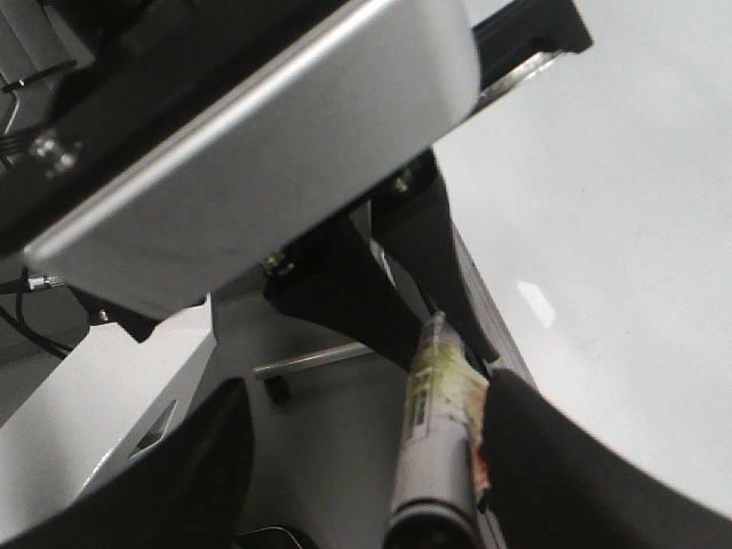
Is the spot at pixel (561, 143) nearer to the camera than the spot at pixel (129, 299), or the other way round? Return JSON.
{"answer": "spot at pixel (129, 299)"}

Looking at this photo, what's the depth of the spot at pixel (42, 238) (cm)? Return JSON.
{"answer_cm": 6.2}

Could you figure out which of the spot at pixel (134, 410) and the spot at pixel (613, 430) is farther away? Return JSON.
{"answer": "spot at pixel (134, 410)"}

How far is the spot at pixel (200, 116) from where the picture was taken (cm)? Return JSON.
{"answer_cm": 6.1}

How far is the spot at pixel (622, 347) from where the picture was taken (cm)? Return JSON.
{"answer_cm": 27.0}

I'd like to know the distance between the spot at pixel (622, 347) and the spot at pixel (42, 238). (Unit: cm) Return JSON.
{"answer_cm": 26.4}

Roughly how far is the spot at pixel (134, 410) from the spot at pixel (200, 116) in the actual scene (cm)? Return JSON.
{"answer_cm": 45.3}

